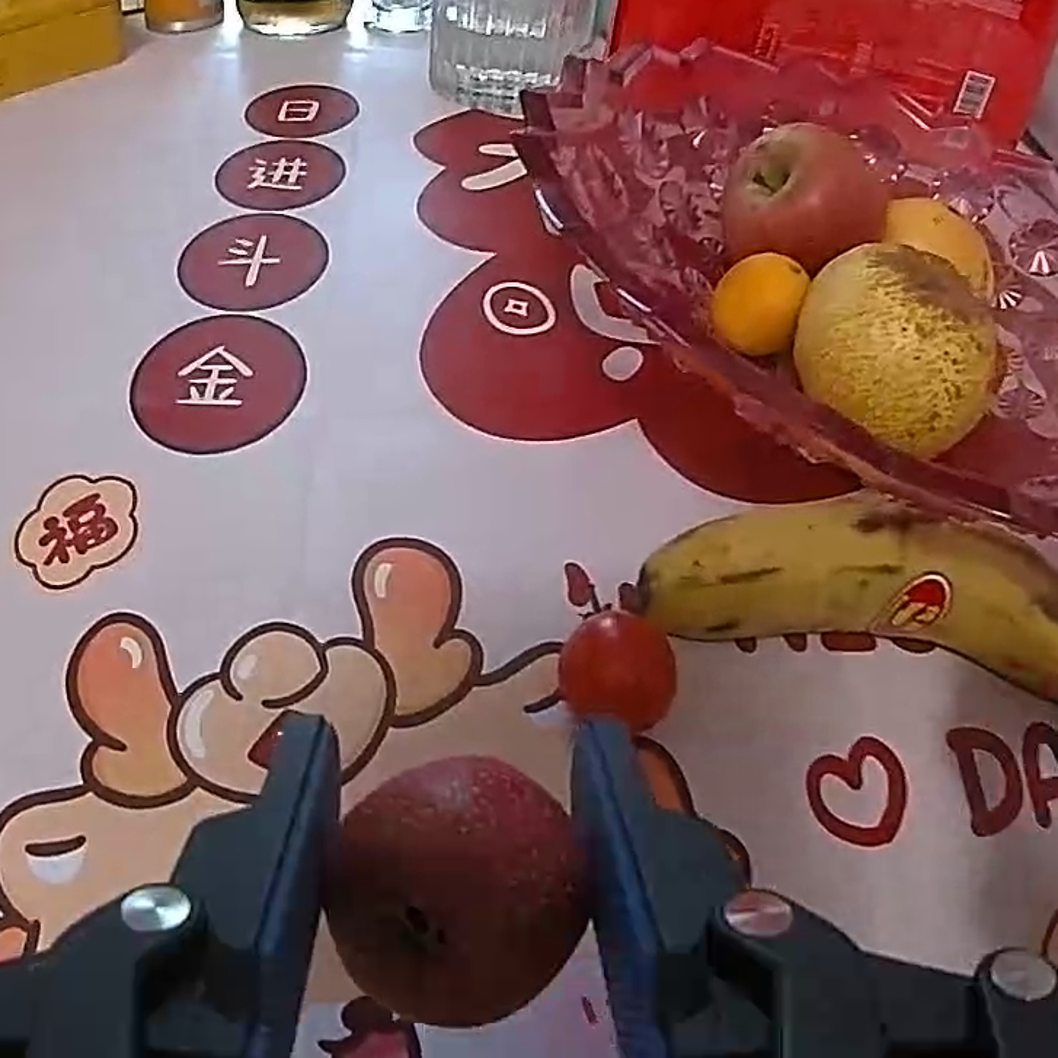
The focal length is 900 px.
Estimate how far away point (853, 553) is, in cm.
20.5
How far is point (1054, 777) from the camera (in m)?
0.199
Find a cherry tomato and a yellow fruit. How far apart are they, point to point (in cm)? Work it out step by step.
Cherry tomato: pixel (620, 659), depth ≈ 19.1 cm
Yellow fruit: pixel (895, 344), depth ≈ 22.1 cm
Gap across the image ≈ 11.7 cm
Depth gap = 22.1 - 19.1 = 3.0 cm
Total distance = √(gap across the image² + depth gap²) = √(11.7² + 3.0²) = 12.1 cm
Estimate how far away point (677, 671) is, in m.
0.216
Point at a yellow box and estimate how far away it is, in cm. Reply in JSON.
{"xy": [13, 22], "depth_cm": 38.8}
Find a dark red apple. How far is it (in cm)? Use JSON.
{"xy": [459, 908], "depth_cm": 9.4}
